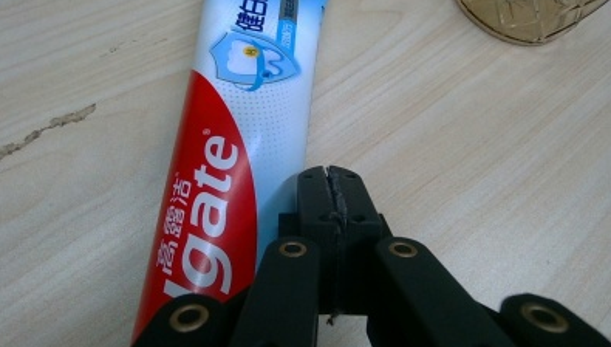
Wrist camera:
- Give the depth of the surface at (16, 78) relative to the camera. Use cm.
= 12.6
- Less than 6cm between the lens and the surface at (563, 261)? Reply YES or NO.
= NO
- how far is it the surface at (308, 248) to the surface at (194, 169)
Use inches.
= 1.8
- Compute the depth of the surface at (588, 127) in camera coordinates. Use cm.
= 16.5
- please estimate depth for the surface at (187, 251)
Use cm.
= 8.9
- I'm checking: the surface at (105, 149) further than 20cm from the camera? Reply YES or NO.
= NO
